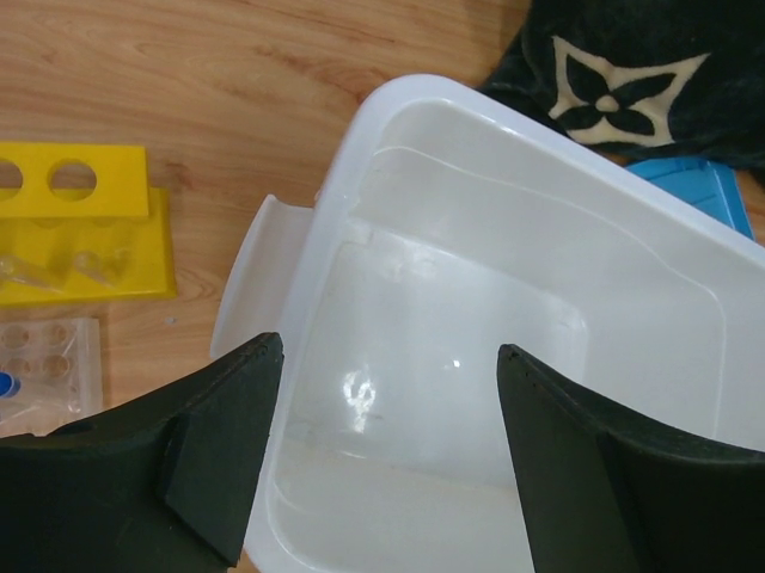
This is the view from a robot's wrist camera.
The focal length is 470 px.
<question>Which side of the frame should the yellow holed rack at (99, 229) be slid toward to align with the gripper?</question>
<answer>Right.</answer>
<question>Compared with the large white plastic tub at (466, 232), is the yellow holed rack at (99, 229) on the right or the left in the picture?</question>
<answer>Left.</answer>
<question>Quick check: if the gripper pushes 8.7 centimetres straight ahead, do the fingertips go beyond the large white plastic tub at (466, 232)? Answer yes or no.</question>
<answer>No.</answer>
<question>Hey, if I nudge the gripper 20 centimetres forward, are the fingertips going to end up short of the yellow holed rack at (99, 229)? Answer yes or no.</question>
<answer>No.</answer>
